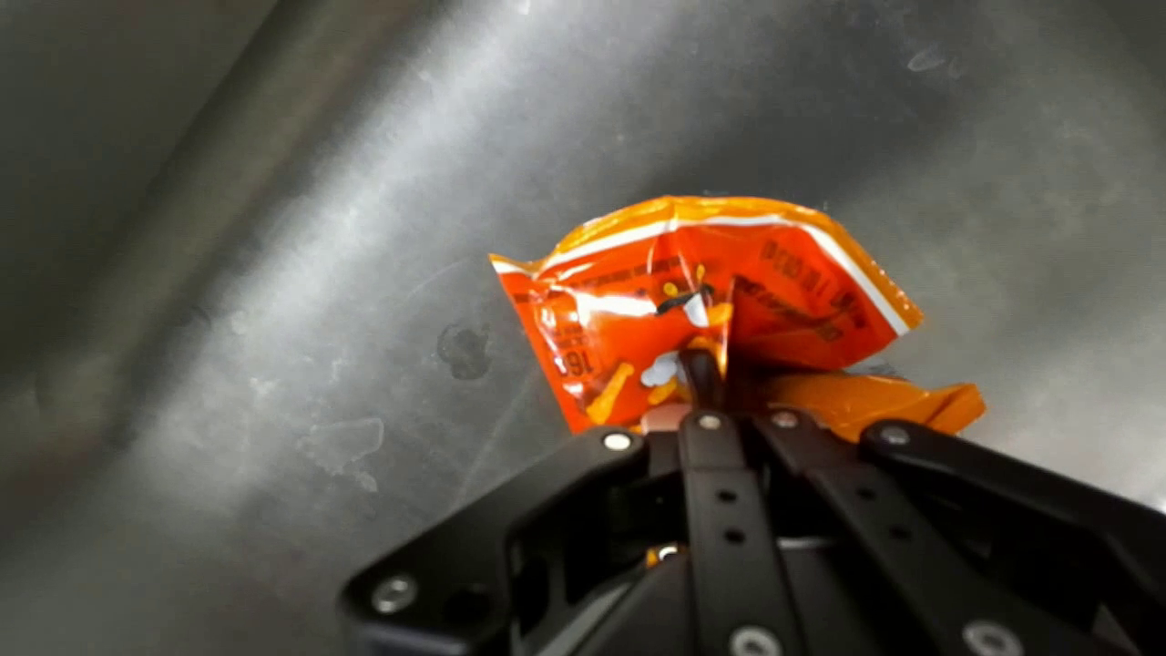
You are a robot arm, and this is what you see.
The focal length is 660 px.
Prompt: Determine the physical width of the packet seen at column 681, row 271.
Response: ~0.039 meters.

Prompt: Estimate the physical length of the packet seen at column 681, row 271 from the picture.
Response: ~0.081 meters.

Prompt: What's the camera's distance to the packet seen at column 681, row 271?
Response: ~0.149 meters.

